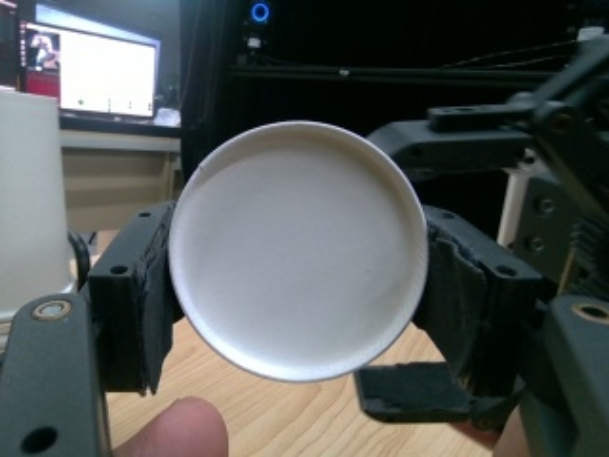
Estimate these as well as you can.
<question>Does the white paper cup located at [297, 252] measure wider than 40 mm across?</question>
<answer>Yep</answer>
